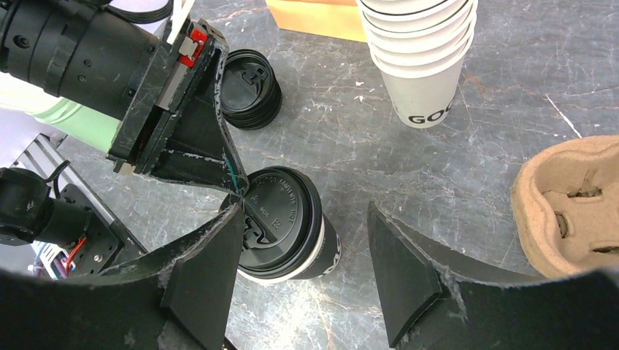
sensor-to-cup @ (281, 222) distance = 0.24 meters
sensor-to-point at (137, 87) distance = 0.17 meters
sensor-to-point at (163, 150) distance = 0.20 meters
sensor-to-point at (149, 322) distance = 0.06 meters
